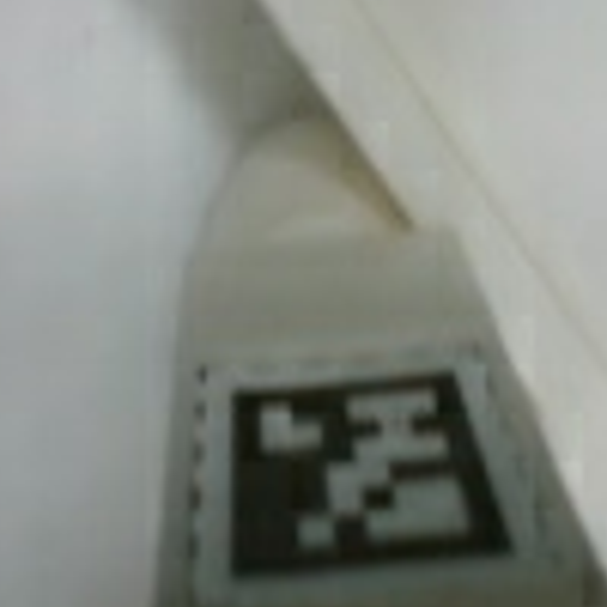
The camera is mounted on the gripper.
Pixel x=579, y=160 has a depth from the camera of 10.9 cm.
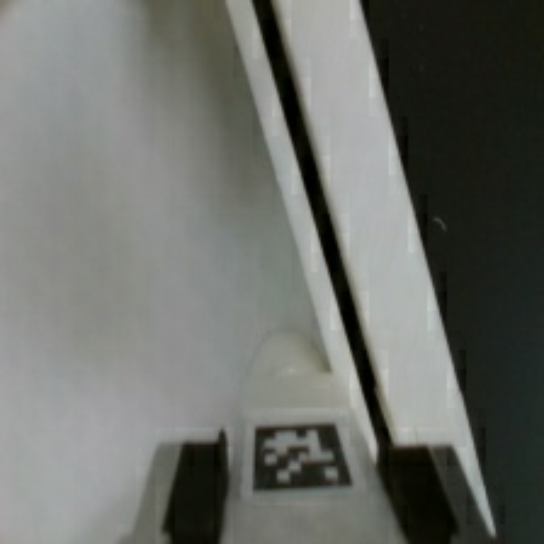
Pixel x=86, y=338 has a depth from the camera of 14.7 cm.
